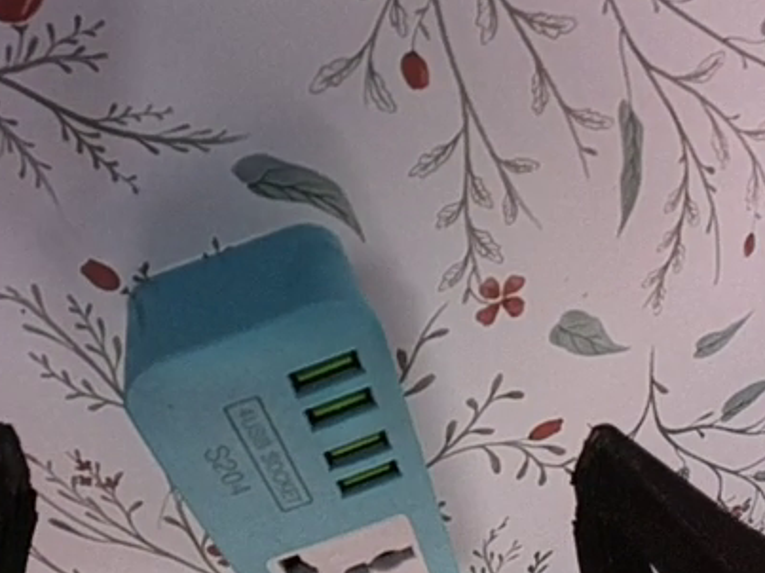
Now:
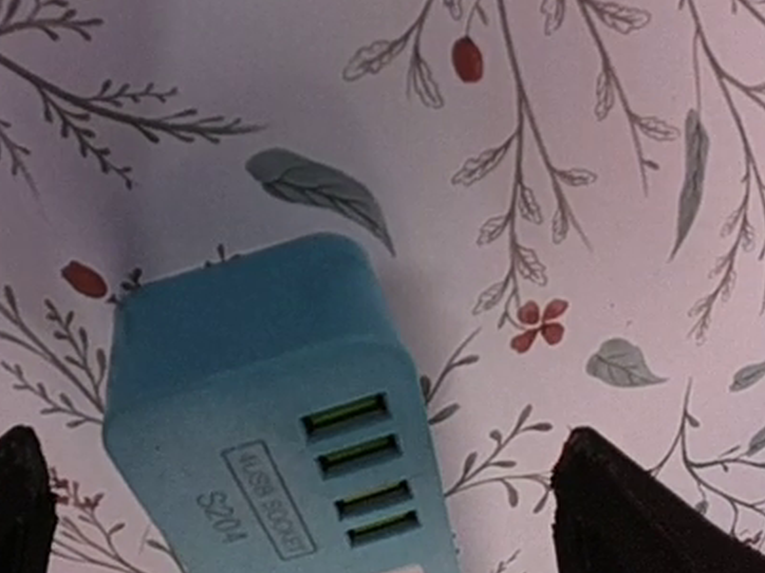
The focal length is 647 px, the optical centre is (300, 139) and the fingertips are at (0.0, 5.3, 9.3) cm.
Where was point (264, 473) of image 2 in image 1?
[261, 426]
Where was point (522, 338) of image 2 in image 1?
[487, 312]
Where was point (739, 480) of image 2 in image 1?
[718, 447]
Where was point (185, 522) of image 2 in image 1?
[196, 477]
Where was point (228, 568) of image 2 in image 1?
[236, 521]
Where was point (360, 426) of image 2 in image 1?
[339, 381]
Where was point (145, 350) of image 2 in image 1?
[155, 327]
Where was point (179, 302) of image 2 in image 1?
[182, 289]
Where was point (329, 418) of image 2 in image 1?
[313, 375]
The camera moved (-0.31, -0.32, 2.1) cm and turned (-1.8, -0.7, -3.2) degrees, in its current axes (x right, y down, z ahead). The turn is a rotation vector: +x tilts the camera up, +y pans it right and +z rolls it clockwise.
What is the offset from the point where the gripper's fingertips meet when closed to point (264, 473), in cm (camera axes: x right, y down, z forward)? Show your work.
In image 1: (261, 426)
Lens distortion: too large to triangulate
Estimated depth ≈ 9.3 cm
Right of the camera ≈ -0.6 cm
Down from the camera ≈ 5.3 cm
Offset = (right, down, depth) − fingertips = (-0.6, 5.3, 9.3) − (0.0, 5.3, 9.3) = (-0.6, 0.0, 0.0) cm
Would the fingertips close on that exact spot? yes
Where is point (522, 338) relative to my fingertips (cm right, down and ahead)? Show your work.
In image 1: (487, 312)
Lens distortion: too large to triangulate
Estimated depth ≈ 13.0 cm
Right of the camera ≈ 4.8 cm
Down from the camera ≈ 4.3 cm
Offset = (right, down, depth) − fingertips = (4.8, 4.3, 13.0) − (0.0, 5.3, 9.3) = (4.8, -1.0, 3.7) cm
Would the fingertips close on that exact spot? no
